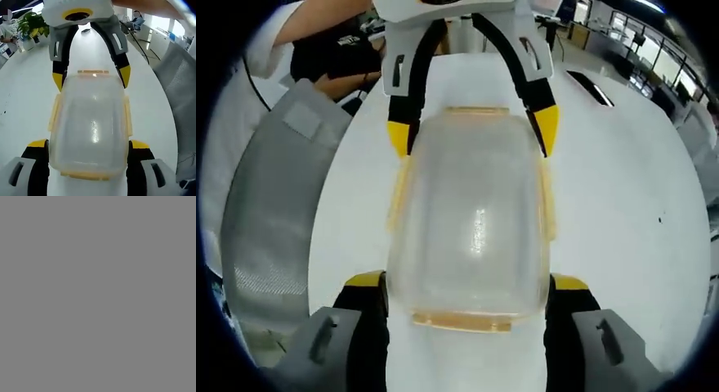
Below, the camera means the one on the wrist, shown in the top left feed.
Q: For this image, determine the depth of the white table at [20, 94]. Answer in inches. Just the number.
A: 8.9
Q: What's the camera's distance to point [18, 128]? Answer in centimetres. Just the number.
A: 15.9
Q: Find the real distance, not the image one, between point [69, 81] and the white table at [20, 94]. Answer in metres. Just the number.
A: 0.237
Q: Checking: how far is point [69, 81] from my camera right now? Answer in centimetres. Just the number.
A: 16.5
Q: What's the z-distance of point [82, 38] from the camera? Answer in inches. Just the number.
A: 18.3
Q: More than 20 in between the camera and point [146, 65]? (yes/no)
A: No
